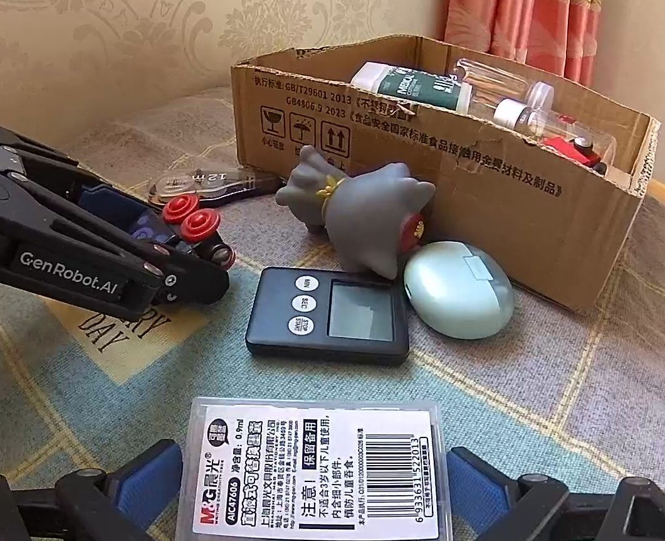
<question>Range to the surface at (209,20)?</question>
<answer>roughly 0.453 m</answer>
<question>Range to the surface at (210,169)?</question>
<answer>roughly 0.325 m</answer>
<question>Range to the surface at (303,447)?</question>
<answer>roughly 0.147 m</answer>
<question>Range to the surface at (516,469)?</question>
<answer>roughly 0.154 m</answer>
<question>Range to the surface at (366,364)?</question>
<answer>roughly 0.192 m</answer>
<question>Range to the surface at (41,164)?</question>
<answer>roughly 0.185 m</answer>
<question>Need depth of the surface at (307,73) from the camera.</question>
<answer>roughly 0.337 m</answer>
